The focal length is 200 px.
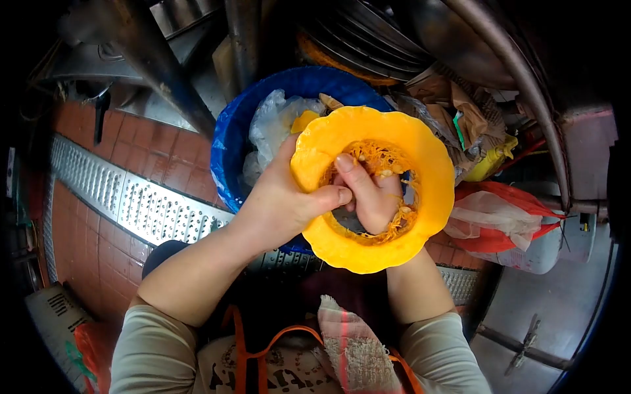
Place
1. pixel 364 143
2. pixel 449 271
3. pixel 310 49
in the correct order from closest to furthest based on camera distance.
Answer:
pixel 364 143 < pixel 310 49 < pixel 449 271

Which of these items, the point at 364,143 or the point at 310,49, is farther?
the point at 310,49

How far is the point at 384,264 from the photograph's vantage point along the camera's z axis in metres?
0.177

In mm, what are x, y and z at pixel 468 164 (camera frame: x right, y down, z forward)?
(336, -58, 349)

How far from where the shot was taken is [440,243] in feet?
2.432

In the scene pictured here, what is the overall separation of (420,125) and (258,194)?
0.493 feet

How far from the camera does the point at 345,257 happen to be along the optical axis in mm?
187

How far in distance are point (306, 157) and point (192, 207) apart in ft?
1.772

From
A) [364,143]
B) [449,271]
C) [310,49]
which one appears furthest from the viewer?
[449,271]

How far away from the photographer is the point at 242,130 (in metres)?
0.293

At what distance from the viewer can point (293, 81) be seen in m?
0.314

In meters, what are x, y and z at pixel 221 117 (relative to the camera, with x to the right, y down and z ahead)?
(-0.137, -0.109, 0.262)

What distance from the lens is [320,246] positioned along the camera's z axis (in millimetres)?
192

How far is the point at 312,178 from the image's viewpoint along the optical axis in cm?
18.4

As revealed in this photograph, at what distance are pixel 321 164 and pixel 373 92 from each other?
0.217 m

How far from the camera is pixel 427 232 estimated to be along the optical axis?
0.160 m

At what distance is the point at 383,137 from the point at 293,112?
0.208 meters

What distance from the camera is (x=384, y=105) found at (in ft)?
1.031

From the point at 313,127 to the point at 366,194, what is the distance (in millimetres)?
76

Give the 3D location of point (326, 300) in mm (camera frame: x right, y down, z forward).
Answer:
(14, 137, 227)

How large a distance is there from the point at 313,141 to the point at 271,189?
56 millimetres

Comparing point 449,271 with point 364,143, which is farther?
point 449,271
